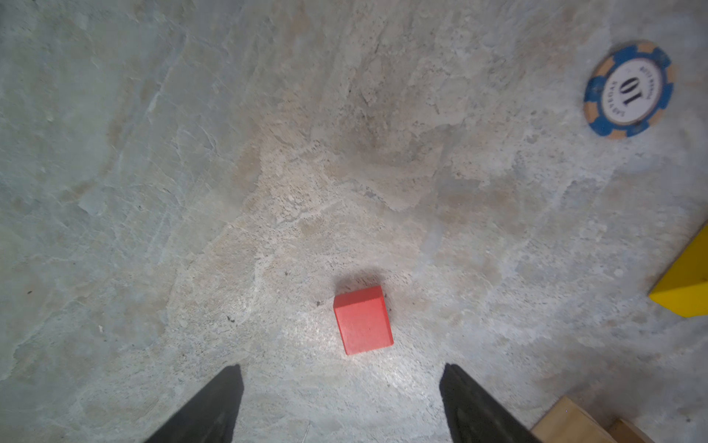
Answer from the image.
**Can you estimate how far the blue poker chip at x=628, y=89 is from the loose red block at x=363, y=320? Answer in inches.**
Around 6.8 inches, point to point.

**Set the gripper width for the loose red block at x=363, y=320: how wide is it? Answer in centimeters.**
Around 2.9 centimeters across.

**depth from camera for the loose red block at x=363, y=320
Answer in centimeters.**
Depth: 14.2 centimeters.

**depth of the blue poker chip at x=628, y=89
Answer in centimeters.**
Somewhere near 12.4 centimeters.

